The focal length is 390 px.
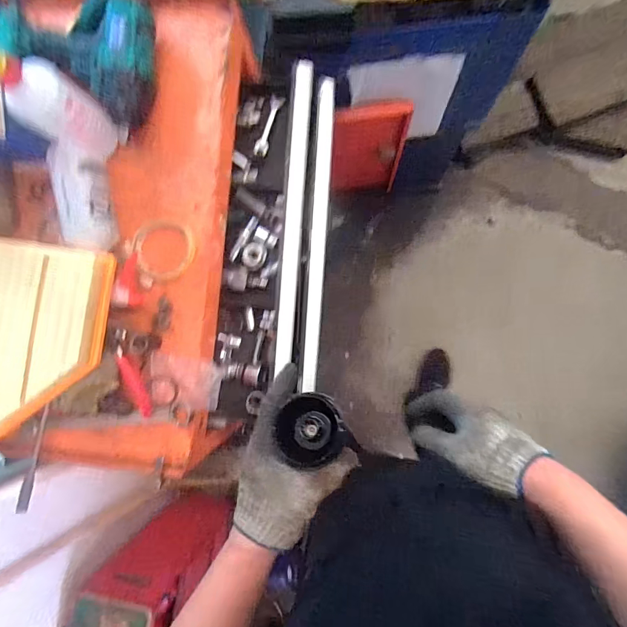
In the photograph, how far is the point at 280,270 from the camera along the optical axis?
652 millimetres

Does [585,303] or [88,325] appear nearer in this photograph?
[88,325]

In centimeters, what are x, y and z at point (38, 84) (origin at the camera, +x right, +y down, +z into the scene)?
(-31.0, -25.8, 44.3)

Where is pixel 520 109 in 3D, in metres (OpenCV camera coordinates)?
(0.721, -0.710, 1.373)

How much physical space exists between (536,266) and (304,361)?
4.093ft

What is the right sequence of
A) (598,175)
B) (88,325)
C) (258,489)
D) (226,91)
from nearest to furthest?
1. (258,489)
2. (88,325)
3. (226,91)
4. (598,175)

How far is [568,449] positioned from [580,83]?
1353 mm

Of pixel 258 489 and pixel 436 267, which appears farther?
pixel 436 267

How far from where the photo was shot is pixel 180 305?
0.573 meters

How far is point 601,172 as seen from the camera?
1.454 m

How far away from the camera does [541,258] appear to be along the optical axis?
4.994 feet

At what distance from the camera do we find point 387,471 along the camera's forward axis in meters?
0.690

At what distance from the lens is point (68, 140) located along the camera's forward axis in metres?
0.496

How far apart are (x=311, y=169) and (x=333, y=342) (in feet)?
3.047

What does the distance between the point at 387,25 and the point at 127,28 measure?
42.4 centimetres

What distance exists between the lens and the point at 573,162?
4.787ft

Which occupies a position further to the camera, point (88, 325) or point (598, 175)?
point (598, 175)

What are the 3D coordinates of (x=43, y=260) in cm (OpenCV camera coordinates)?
(-33.9, -6.7, 49.5)

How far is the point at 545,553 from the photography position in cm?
45.2

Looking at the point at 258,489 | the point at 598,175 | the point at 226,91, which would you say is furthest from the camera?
the point at 598,175

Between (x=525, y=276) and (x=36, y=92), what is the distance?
5.214 feet

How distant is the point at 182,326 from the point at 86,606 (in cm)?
84.4

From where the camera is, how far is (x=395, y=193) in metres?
1.426
